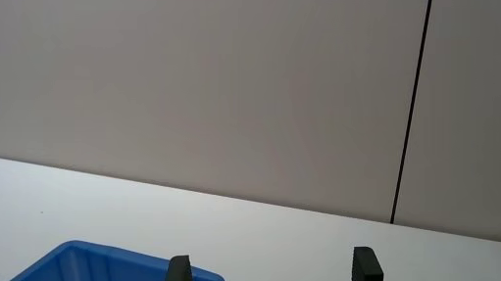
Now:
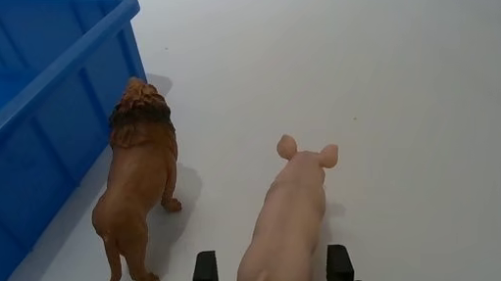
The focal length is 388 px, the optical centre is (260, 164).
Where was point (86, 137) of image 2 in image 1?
out of view
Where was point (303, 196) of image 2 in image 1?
out of view
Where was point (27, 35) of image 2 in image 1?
out of view
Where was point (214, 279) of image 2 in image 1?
out of view
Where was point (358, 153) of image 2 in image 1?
out of view
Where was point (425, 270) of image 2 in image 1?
out of view
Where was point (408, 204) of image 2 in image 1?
out of view
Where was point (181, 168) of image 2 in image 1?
out of view
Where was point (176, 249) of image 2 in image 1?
out of view
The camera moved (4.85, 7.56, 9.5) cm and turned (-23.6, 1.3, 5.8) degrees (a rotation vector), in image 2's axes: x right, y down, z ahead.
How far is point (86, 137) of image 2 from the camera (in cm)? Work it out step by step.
In image 1: out of view, so can't triangulate
Depth: about 24.4 cm
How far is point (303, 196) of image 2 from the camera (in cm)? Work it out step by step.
In image 1: out of view, so can't triangulate
Depth: about 17.4 cm
